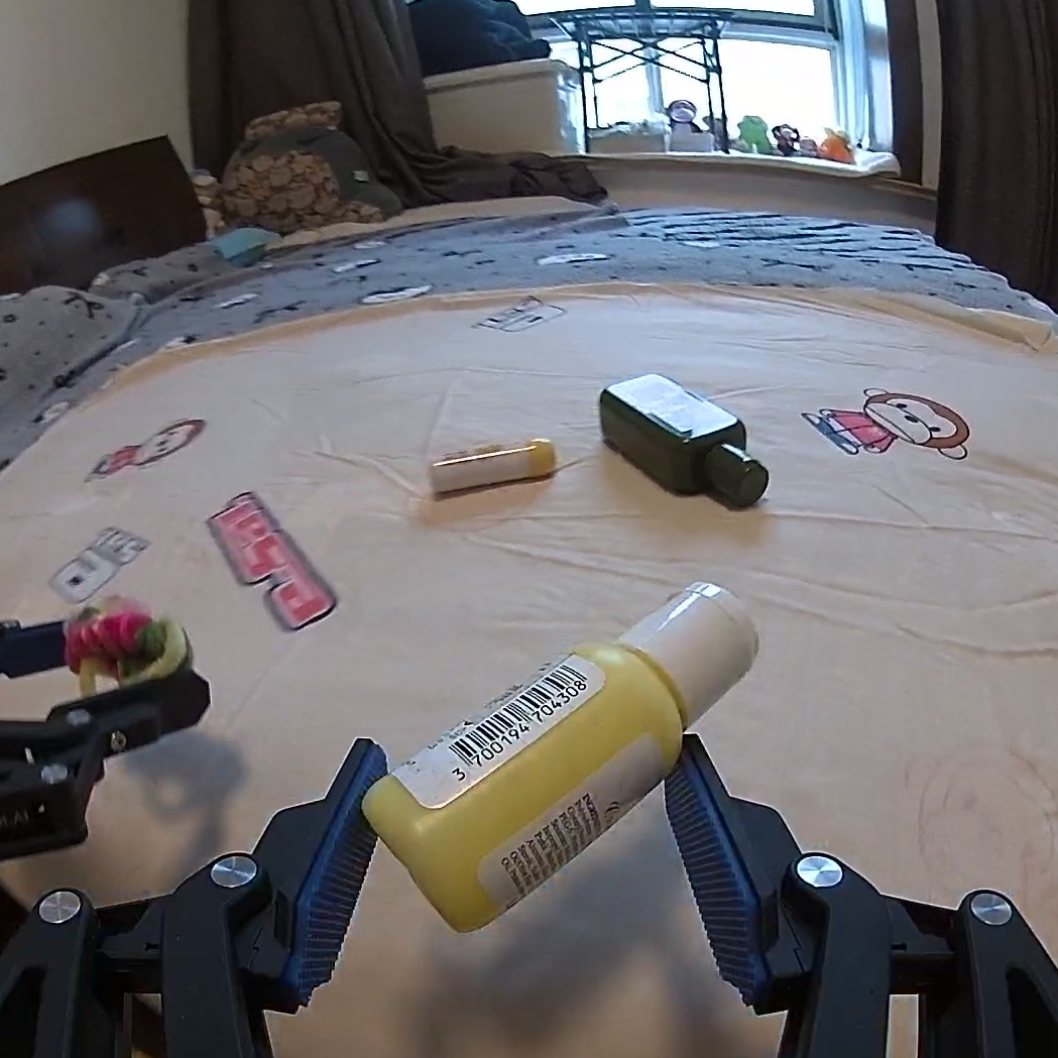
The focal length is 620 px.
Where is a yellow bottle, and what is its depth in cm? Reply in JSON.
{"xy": [490, 809], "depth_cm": 9.1}
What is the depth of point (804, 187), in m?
1.273
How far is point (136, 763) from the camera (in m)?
0.213
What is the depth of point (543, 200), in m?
1.353
